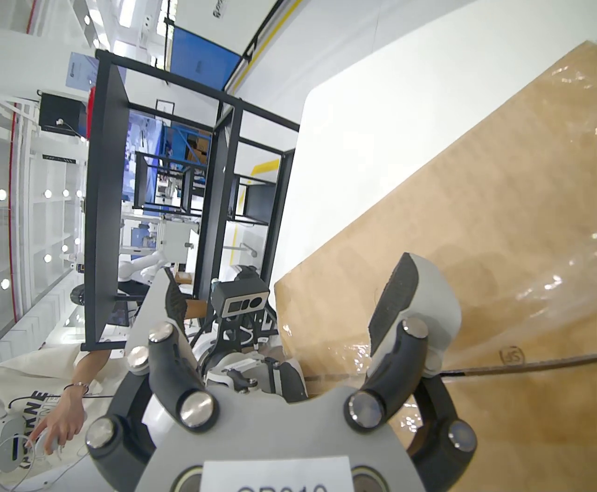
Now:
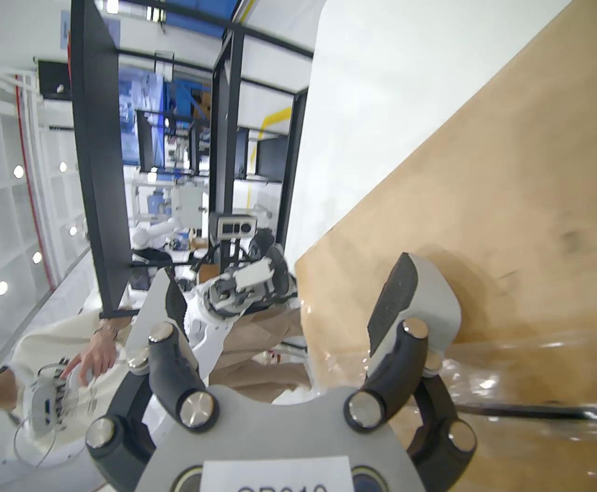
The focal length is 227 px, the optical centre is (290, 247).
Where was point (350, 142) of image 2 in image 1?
[326, 198]
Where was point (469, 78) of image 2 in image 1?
[408, 162]
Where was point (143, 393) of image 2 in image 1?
on the gripper
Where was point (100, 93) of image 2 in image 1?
[114, 139]
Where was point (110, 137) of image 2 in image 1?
[116, 176]
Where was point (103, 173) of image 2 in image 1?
[106, 208]
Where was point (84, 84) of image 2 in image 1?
[103, 132]
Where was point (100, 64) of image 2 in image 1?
[117, 115]
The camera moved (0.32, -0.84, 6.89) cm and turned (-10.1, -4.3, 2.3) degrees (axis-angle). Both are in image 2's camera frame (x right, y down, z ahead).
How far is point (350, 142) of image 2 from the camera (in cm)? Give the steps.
Same point in image 1: (326, 198)
Lens distortion: small
Without the rotation = (326, 198) rotated by (10.1, 4.3, -2.3) degrees = (343, 151)
Parallax in y = 151 - 142 = 9 px, too small to triangulate
Estimated depth ≈ 38.4 cm
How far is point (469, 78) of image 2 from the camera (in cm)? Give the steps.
Same point in image 1: (408, 162)
Lens distortion: too large to triangulate
Estimated depth ≈ 21.2 cm
